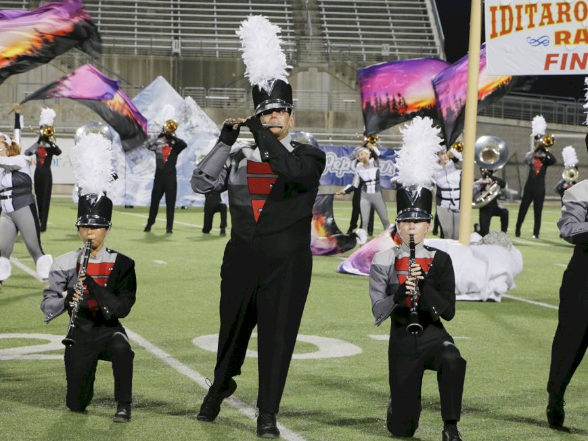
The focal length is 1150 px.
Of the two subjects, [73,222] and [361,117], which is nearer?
[73,222]

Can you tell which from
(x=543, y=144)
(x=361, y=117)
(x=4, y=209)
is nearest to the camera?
(x=4, y=209)

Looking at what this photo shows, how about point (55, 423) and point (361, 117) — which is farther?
point (361, 117)

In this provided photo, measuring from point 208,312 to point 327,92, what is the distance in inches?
1028

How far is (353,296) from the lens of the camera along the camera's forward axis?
35.3 feet

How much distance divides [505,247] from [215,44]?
89.1 feet

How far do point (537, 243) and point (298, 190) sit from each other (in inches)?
540

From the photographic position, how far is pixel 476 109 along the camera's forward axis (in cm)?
1047

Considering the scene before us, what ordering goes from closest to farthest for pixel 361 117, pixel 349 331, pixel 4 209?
pixel 349 331 < pixel 4 209 < pixel 361 117

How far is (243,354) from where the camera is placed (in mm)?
5514

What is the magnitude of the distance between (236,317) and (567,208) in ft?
5.31

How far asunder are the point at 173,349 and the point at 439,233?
41.4 feet

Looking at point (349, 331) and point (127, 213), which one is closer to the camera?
point (349, 331)

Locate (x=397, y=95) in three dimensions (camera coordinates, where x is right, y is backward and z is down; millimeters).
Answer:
(1348, -15025, -1626)

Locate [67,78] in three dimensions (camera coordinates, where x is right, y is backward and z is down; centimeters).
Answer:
(-455, -2325, -286)

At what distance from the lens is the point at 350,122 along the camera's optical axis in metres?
34.4

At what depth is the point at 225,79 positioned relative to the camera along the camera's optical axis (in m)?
35.7

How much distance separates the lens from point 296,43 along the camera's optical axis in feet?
122

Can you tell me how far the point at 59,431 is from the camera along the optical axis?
207 inches

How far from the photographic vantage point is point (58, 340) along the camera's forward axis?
7.90 meters

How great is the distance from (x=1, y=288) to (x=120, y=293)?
535 cm

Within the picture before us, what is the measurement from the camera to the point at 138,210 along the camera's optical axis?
25.6m

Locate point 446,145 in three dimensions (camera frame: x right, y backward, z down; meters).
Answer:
(1.78, -13.51, -0.88)
